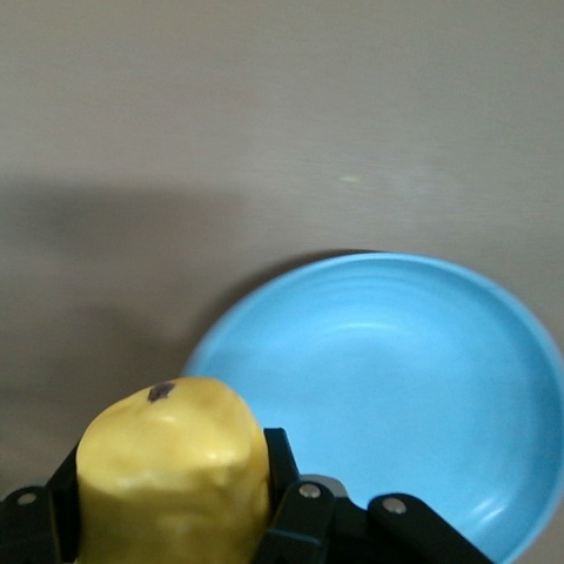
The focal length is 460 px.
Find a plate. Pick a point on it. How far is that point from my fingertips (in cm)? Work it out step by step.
Where the fingertips would meet: at (184, 449), depth: about 16.4 cm
Plate: at (408, 376), depth: about 23.6 cm
Forward = object depth - fingertip depth = 23.6 - 16.4 = 7.2 cm
Right of the fingertips: about 11.2 cm
Down from the fingertips: about -1.1 cm
Distance = sqrt(forward^2 + right^2 + down^2) = sqrt(7.2^2 + 11.2^2 + (-1.1)^2) = 13.4 cm
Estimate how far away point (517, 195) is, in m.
0.225
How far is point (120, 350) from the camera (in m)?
0.244
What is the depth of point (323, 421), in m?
0.240
